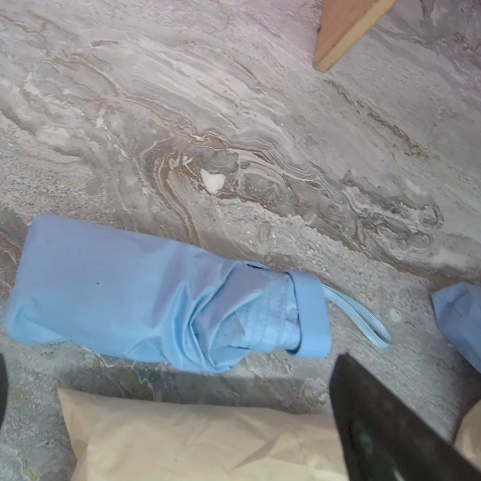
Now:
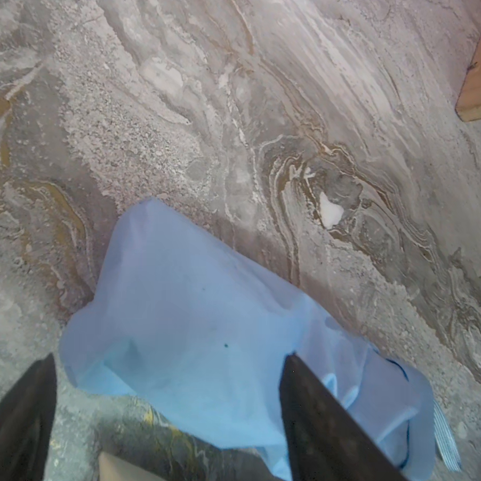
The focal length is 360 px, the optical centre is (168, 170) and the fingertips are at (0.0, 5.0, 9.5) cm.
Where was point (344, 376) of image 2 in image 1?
[202, 284]
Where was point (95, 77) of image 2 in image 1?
[5, 154]
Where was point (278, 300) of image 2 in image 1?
[146, 249]
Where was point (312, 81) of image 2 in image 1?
[173, 95]
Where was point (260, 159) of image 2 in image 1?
[142, 164]
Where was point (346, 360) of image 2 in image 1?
[209, 273]
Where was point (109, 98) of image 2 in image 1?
[18, 164]
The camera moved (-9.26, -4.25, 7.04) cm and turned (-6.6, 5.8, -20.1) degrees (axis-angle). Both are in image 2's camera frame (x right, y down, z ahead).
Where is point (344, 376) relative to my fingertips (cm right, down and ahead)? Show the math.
Match in image 1: (202, 284)
Lens distortion: small
With the camera's turn undone = (202, 284) rotated by (6.6, -5.8, 20.1) degrees = (133, 239)
Parallax in x = 133 - 344 = -211 px
Pixels from centre = 133 - 168 = -35 px
Depth = (focal length * move right - pixels from centre * move ahead) / parallax = (360 * (-9.26) - (-35) * 7.04) / (-211) = (-3333.6 - (-246.4)) / (-211) = -3087.2 / (-211) = 14.6 cm
Right of the camera ≈ 7.2 cm
Down from the camera ≈ 7.8 cm
From the fingertips = (right, down, depth) - fingertips = (7.2, 7.8, 14.6) - (0.0, 5.0, 9.5) = (7.2, 2.8, 5.1) cm
If I closed now, would that point be between the fingertips? no
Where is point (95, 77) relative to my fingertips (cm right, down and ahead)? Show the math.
Match in image 1: (5, 154)
Lens distortion: small
With the camera's turn undone = (5, 154) rotated by (6.6, -5.8, 20.1) degrees = (-20, 45)
Parallax in x = -20 - 95 = -115 px
Pixels from centre = -20 - 168 = -188 px
Depth = (focal length * move right - pixels from centre * move ahead) / parallax = (360 * (-9.26) - (-188) * 7.04) / (-115) = (-3333.6 - (-1323.52)) / (-115) = -2010.08 / (-115) = 17.5 cm
Right of the camera ≈ -3.5 cm
Down from the camera ≈ -4.2 cm
From the fingertips = (right, down, depth) - fingertips = (-3.5, -4.2, 17.5) - (0.0, 5.0, 9.5) = (-3.5, -9.2, 8.0) cm
If I closed now, would that point be between the fingertips? no
